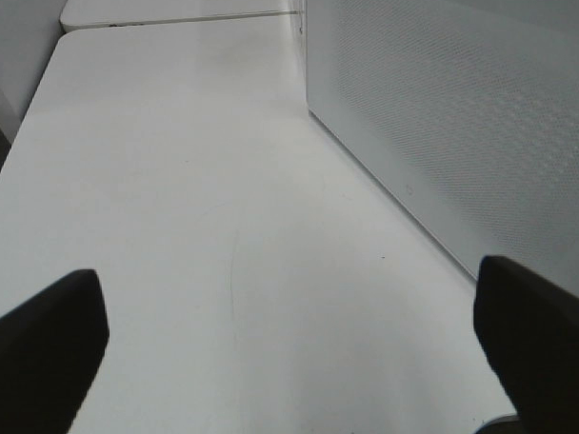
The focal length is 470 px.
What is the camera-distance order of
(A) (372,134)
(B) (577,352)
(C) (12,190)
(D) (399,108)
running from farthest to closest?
(C) (12,190) → (A) (372,134) → (D) (399,108) → (B) (577,352)

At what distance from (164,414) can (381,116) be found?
11.50 inches

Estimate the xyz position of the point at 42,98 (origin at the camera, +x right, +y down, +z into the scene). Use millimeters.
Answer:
(-304, -146, 579)

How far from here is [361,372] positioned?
35.6 centimetres

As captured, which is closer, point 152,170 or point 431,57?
point 431,57

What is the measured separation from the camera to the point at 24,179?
49.4cm

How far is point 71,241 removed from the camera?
442mm

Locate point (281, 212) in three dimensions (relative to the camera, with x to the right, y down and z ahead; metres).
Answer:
(-0.008, -0.004, 0.452)

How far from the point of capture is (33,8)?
61.8 cm

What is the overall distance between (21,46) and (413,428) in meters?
0.602

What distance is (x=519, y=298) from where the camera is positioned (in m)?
0.103

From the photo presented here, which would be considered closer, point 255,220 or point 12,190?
point 255,220

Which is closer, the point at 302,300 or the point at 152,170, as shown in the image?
the point at 302,300

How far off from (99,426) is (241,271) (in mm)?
153

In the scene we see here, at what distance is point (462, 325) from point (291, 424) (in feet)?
0.496

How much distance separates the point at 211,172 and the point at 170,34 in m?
0.284

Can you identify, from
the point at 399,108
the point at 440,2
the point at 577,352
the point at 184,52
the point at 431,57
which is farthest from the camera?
the point at 184,52

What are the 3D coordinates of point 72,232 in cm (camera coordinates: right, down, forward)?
(-20.4, 1.4, 44.8)

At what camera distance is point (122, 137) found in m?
0.529

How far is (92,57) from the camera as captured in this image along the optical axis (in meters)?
0.631

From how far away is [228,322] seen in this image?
385 mm

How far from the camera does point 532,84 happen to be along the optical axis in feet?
0.851

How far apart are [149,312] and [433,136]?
26.8 centimetres
